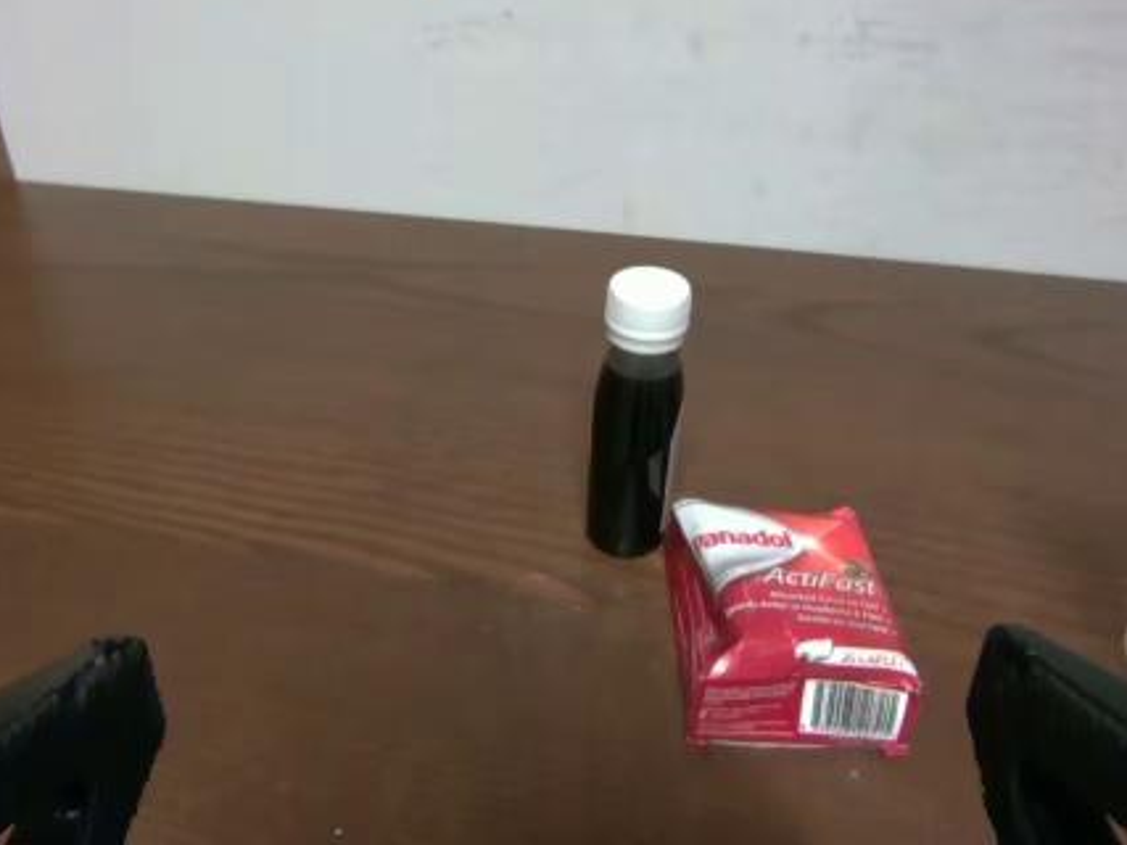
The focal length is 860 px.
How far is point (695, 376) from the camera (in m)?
0.463
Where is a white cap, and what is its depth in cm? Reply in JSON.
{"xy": [647, 312], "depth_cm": 29.6}
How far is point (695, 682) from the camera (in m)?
0.274
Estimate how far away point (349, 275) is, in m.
0.562
